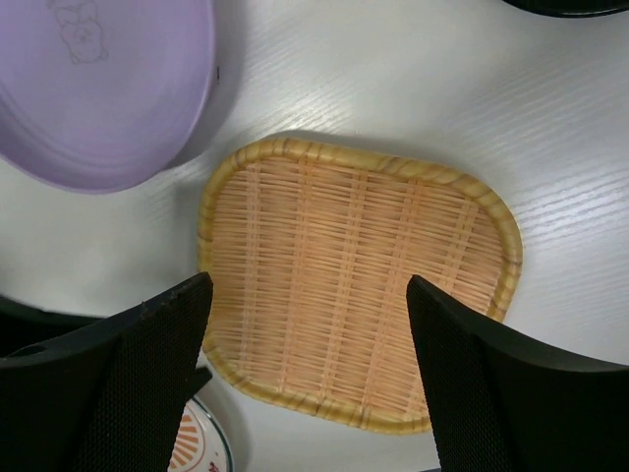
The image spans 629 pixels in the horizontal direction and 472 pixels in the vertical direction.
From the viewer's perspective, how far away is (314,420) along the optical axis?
12.57 inches

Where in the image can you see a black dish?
[569,5]

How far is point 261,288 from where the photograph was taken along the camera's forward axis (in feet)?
0.889

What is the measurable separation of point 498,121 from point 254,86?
14.3 cm

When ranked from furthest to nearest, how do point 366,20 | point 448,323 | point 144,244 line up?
point 144,244 > point 366,20 > point 448,323

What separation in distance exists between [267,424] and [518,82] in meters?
0.316

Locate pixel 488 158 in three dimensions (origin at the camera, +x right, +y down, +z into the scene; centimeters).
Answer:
(9.5, -4.3, 22.1)

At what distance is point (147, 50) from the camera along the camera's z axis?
9.23 inches

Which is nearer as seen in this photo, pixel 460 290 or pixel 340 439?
pixel 460 290

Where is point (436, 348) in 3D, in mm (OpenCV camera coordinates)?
(32, 33, 110)

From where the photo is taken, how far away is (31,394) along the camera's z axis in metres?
0.058

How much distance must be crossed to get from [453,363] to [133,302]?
288mm

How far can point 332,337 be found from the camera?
27.6 cm

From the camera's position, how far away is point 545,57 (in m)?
0.198

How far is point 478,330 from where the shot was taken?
9.0 cm

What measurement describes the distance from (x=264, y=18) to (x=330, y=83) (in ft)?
0.170

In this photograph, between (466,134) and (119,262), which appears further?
(119,262)

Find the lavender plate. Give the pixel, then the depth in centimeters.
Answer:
(97, 88), 24.9 centimeters

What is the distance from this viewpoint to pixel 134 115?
251 mm

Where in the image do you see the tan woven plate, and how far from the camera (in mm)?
(359, 286), 259 mm
